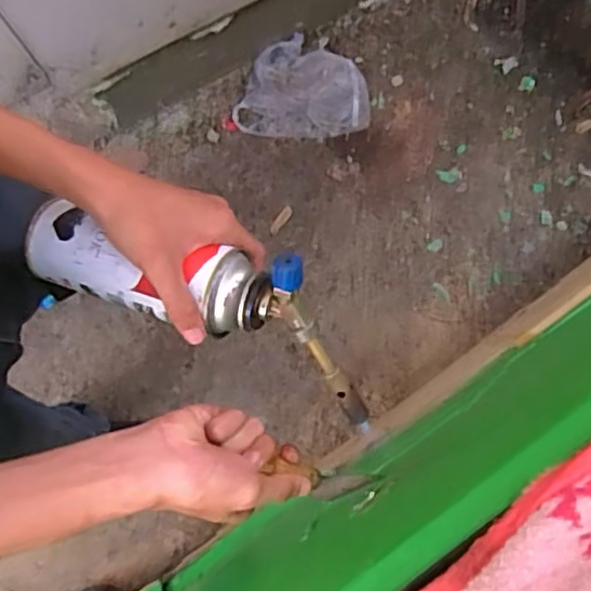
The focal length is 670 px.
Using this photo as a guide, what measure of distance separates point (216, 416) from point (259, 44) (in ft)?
3.270

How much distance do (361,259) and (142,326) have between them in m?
0.455

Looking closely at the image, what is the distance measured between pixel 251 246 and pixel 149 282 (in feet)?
0.258

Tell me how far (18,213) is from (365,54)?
3.223ft

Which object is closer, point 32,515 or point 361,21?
point 32,515

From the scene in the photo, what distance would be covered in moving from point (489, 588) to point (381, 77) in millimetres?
1233

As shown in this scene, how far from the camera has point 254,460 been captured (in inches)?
18.76

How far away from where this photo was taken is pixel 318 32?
136.3cm

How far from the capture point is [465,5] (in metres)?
1.398

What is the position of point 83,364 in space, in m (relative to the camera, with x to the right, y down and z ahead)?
(-0.413, 0.134, 1.325)

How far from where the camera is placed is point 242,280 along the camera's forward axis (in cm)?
46.1

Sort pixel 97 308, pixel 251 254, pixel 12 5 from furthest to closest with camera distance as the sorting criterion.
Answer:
pixel 97 308 → pixel 12 5 → pixel 251 254

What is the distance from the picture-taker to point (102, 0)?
0.920 metres

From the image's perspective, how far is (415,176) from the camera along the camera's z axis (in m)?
1.360

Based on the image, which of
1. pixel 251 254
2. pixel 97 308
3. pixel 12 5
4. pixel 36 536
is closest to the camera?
pixel 36 536

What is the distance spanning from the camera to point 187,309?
44.7 centimetres

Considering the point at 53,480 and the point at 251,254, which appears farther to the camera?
the point at 251,254

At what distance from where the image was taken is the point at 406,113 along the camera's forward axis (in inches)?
53.88

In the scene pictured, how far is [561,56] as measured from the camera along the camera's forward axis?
1.388 m

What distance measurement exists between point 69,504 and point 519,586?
0.270 m

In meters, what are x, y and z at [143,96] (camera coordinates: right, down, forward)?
(-0.287, -0.374, 1.243)

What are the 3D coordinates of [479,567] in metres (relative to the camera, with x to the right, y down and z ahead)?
(0.085, 0.126, 0.321)

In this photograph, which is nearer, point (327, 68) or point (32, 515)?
point (32, 515)
